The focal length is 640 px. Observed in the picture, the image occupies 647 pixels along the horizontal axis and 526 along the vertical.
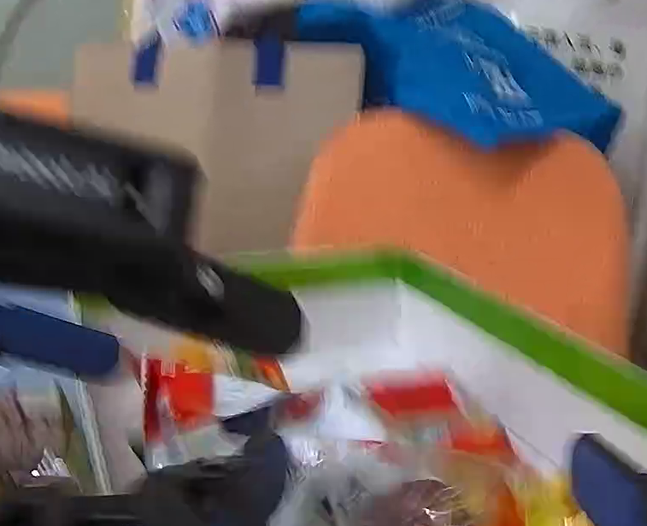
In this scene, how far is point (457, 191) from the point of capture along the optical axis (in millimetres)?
644

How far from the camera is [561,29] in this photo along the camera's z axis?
0.858m

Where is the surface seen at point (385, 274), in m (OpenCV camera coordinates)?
(0.040, 0.008, 0.411)

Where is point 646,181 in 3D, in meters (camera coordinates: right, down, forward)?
(0.488, -0.130, 0.880)

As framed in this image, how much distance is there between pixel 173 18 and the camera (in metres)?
0.802

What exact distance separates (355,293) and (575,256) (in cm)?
30.7

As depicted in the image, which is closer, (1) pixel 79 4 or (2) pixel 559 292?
(2) pixel 559 292

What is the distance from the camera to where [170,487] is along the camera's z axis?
0.089 metres

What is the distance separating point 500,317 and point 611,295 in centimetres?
34.1

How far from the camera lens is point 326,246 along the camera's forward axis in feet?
2.192

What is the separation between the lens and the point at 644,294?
0.925 m

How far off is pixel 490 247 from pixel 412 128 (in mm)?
151

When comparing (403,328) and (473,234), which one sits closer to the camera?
(403,328)

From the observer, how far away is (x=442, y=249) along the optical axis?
641 millimetres

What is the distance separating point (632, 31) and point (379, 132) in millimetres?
468

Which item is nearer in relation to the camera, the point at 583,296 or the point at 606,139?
the point at 583,296

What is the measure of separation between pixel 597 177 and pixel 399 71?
241mm

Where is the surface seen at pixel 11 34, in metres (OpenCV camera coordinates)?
(-0.694, -0.489, 1.206)

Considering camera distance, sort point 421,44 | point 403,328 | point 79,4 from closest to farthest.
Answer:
point 403,328, point 421,44, point 79,4

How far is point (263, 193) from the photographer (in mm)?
800

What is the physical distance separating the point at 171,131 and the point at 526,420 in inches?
25.57

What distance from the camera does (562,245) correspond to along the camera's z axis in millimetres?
610

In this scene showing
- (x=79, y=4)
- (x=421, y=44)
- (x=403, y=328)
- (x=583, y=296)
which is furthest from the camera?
(x=79, y=4)
